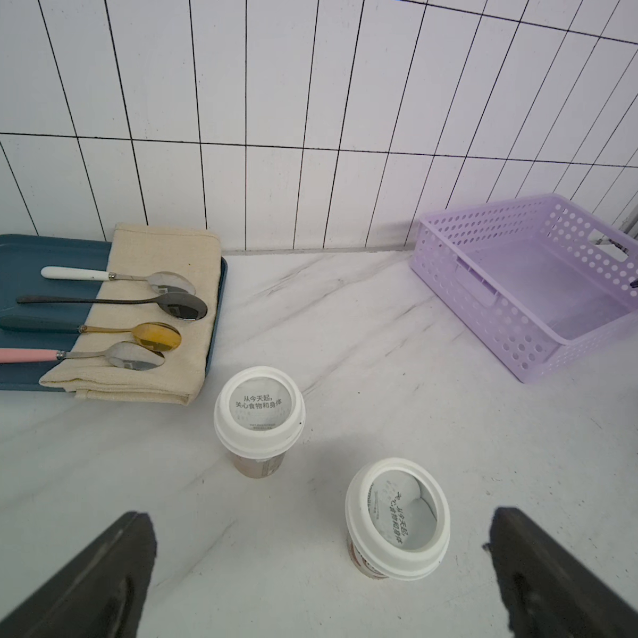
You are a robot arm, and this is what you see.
Suppose someone nudged the white-lidded yogurt cup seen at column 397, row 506 closer to the gripper. In the camera's view, would it shift right or left?
Left.

To close up the packing gap between the gripper and the white-lidded yogurt cup, which direction should the white-lidded yogurt cup be pushed, as seen from the camera, right or left?
Left.

